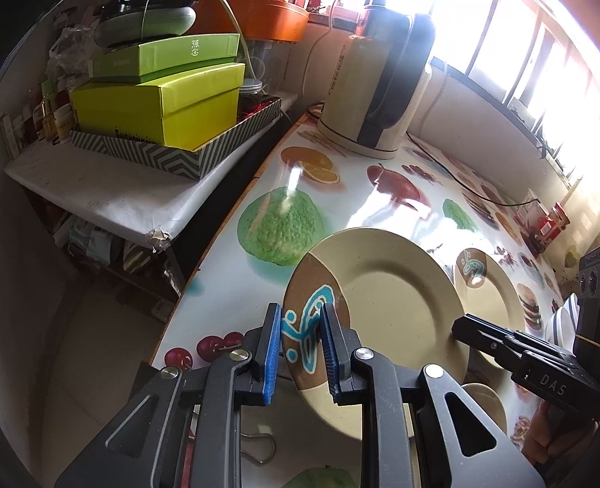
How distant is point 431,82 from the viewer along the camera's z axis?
35.8 centimetres

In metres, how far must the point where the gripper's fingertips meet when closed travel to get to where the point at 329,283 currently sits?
0.026

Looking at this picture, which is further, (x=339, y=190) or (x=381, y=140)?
(x=381, y=140)

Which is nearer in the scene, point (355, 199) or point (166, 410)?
point (166, 410)

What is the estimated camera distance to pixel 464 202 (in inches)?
12.77

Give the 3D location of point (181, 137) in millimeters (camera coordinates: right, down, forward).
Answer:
(-129, -126, 208)

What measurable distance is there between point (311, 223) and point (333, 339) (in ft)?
0.443

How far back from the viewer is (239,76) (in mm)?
232

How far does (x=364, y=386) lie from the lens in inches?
2.54

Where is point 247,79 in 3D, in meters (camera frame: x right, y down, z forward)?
(-0.084, -0.284, 0.296)

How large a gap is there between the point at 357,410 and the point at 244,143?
0.311 metres

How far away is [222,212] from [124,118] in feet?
0.574

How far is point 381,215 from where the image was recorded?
0.237 meters

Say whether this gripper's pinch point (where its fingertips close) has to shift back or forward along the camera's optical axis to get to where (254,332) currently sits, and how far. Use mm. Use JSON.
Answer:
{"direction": "back", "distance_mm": 36}

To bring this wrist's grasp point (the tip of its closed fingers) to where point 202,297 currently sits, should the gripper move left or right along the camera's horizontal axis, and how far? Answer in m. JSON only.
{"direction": "left", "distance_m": 0.066}

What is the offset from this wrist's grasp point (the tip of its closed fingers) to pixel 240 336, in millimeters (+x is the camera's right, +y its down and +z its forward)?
(-37, 20, 8)

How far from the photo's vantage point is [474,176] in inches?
17.70

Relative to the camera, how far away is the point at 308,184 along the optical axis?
240 mm

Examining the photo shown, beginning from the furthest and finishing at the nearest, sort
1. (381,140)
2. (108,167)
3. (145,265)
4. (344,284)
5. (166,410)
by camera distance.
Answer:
(145,265)
(381,140)
(108,167)
(344,284)
(166,410)

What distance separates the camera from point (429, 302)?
0.505 feet

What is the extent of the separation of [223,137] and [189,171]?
5.2 cm

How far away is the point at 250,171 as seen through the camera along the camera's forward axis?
0.276 m

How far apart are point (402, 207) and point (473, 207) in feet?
0.680

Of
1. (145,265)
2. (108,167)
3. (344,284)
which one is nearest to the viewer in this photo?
(344,284)

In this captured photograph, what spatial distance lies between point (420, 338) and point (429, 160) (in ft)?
1.338

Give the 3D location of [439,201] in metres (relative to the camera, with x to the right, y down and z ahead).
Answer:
(0.213, -0.076, 0.295)
